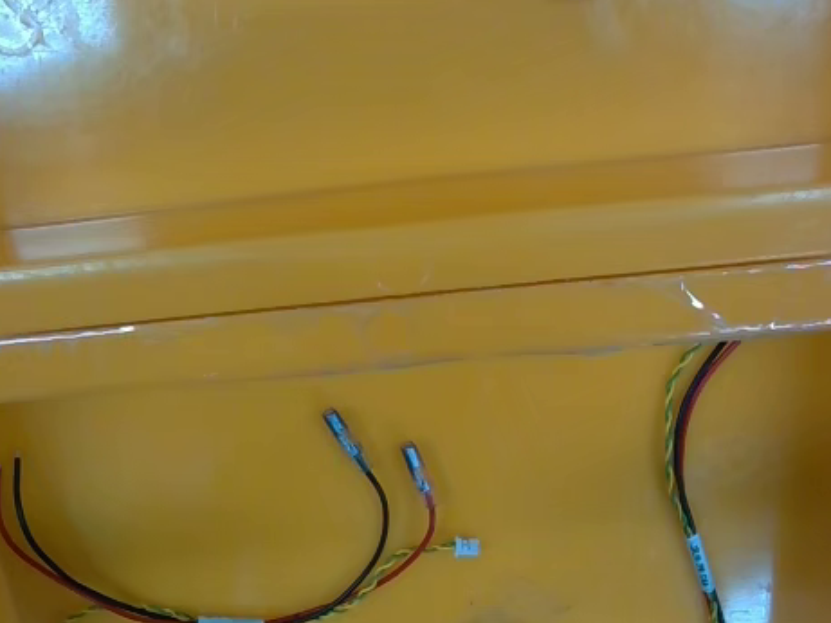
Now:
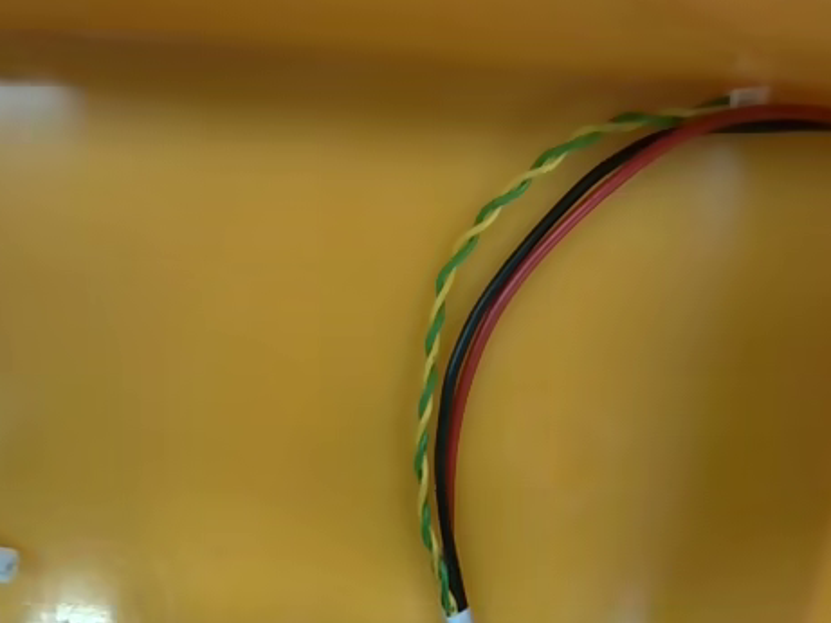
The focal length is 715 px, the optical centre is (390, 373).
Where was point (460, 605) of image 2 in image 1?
[693, 532]
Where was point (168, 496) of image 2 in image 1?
[547, 503]
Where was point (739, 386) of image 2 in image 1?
[815, 408]
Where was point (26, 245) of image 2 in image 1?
[478, 403]
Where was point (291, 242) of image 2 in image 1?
[598, 382]
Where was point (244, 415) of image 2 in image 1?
[581, 460]
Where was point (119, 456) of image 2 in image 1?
[523, 488]
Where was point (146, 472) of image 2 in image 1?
[536, 493]
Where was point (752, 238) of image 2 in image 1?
[811, 343]
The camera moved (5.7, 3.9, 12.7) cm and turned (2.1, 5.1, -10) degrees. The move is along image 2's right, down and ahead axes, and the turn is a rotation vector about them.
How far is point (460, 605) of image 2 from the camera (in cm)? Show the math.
Same point in image 1: (693, 532)
Lens distortion: small
Corrected for the turn = (693, 532) rotated by (-2.1, -5.1, 10) degrees = (590, 598)
Parallax in x = 590 − 460 = 130 px
Pixels from centre = 590 − 390 = 200 px
Depth = (focal length × move right − pixels from centre × move ahead) / parallax = (715 × 5.7 − 200 × 12.7) / 130 = (4075.5 − 2540) / 130 = 1535.5 / 130 = 11.8 cm
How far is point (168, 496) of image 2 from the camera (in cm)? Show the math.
Same point in image 1: (547, 503)
Lens distortion: small
Corrected for the turn = (547, 503) rotated by (-2.1, -5.1, 10) degrees = (456, 548)
Parallax in x = 456 − 168 = 288 px
Pixels from centre = 456 − 390 = 66 px
Depth = (focal length × move right − pixels from centre × move ahead) / parallax = (715 × 5.7 − 66 × 12.7) / 288 = (4075.5 − 838.2) / 288 = 3237.3 / 288 = 11.2 cm
